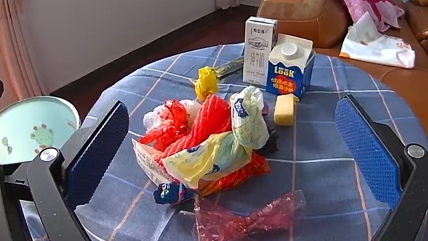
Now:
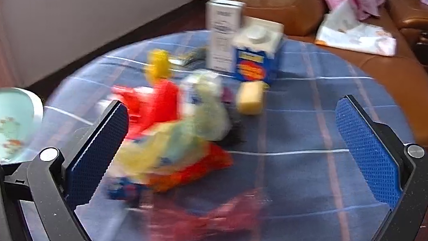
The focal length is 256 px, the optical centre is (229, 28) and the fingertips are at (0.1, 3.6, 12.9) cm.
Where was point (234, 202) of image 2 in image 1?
[273, 204]
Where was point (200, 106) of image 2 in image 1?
[245, 118]
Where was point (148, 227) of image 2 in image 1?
[197, 228]
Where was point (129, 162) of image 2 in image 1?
[183, 169]
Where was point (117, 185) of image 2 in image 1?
[165, 191]
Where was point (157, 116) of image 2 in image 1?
[205, 128]
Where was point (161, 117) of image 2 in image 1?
[209, 129]
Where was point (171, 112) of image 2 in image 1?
[219, 123]
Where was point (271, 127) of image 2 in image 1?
[302, 137]
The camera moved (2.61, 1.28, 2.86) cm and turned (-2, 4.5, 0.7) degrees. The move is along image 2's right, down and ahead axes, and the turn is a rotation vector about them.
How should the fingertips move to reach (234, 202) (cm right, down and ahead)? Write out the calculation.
Match in image 1: (273, 204)
Lens distortion: too large to triangulate
Depth by eye ≈ 18.3 cm
Right of the camera ≈ 0.4 cm
Down from the camera ≈ 15.0 cm
Offset = (right, down, depth) − fingertips = (0.4, 15.0, 18.3) − (0.1, 3.6, 12.9) = (0.3, 11.4, 5.4) cm
Between the fingers? no
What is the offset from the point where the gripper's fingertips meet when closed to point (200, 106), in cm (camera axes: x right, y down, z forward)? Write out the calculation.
Match in image 1: (245, 118)
Lens distortion: too large to triangulate
Depth by eye ≈ 22.6 cm
Right of the camera ≈ -2.7 cm
Down from the camera ≈ 7.1 cm
Offset = (right, down, depth) − fingertips = (-2.7, 7.1, 22.6) − (0.1, 3.6, 12.9) = (-2.8, 3.5, 9.7) cm
Between the fingers? no
